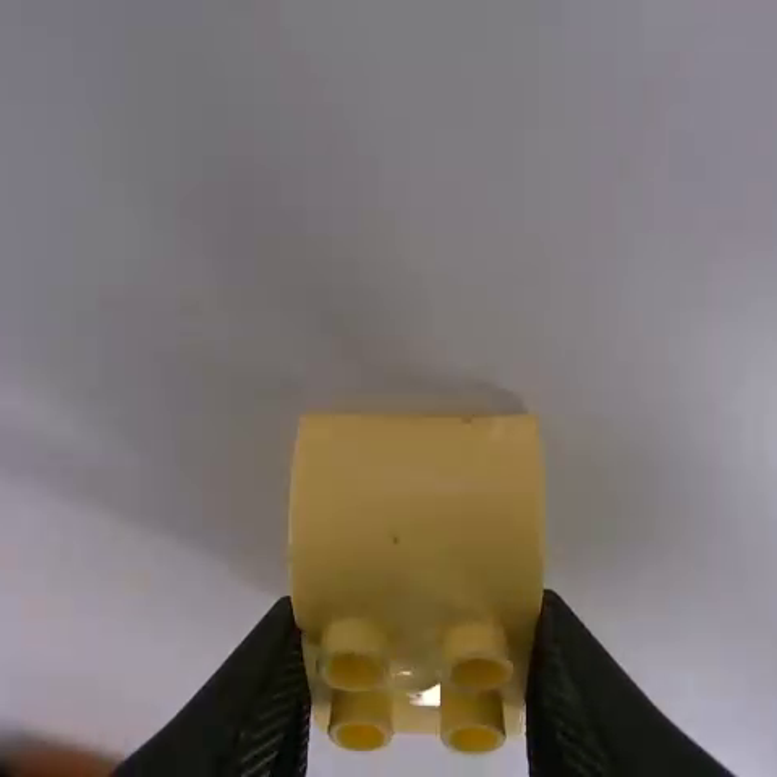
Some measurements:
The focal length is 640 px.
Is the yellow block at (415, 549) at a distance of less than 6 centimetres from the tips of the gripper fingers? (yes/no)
Yes.
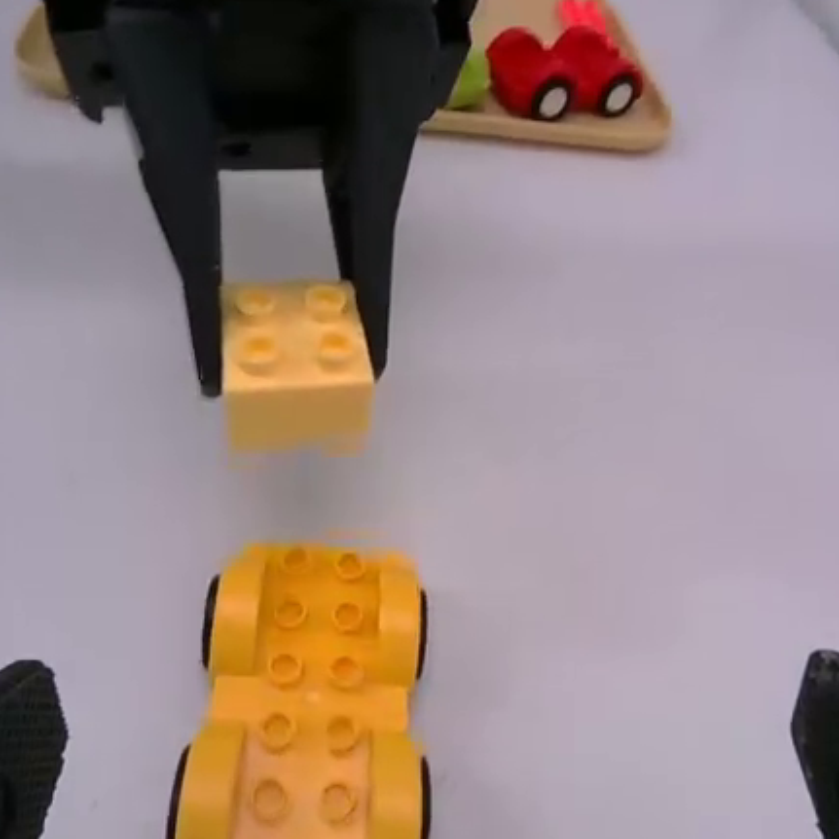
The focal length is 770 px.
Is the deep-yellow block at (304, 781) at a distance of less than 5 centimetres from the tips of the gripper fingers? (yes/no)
No.
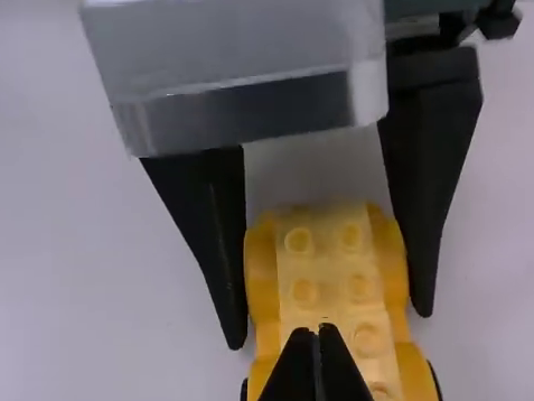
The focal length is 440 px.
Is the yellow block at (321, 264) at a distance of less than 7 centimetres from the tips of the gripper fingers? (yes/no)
Yes.
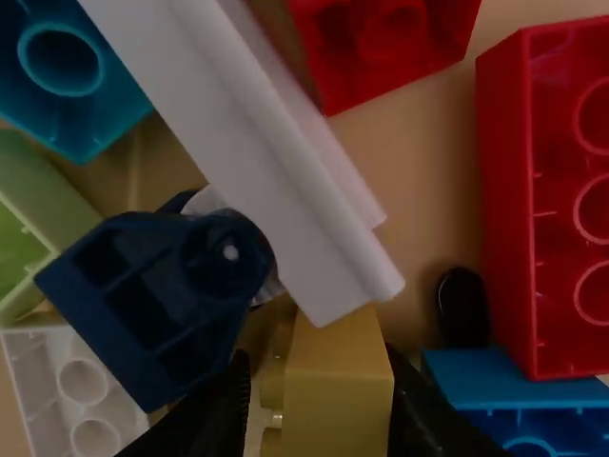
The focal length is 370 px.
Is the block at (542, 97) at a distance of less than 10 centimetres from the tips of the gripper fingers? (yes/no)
Yes.
